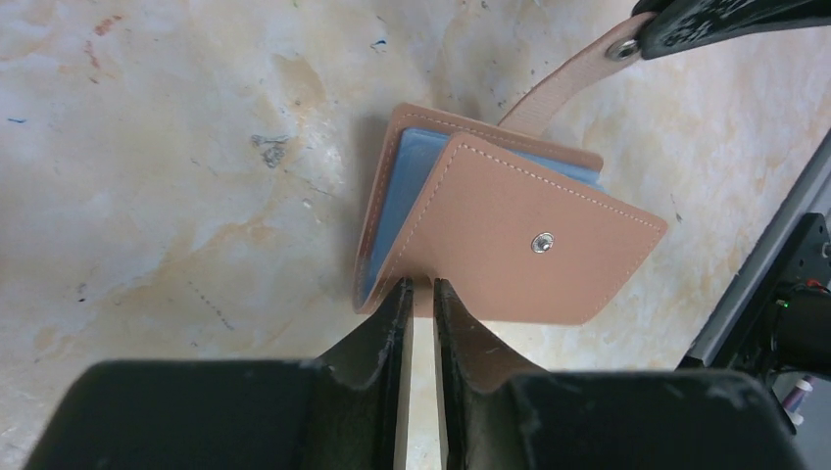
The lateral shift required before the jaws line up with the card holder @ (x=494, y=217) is 2.4cm to the right.
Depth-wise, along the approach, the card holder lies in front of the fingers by 1.6cm.
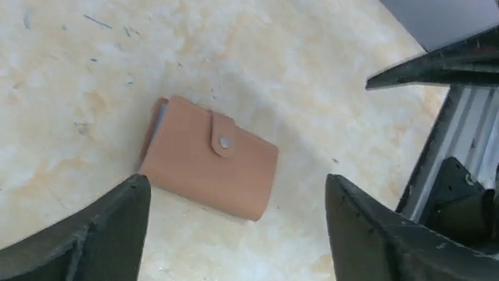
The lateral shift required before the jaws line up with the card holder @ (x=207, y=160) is 2.3cm to the left.
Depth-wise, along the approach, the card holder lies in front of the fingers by 11.2cm.
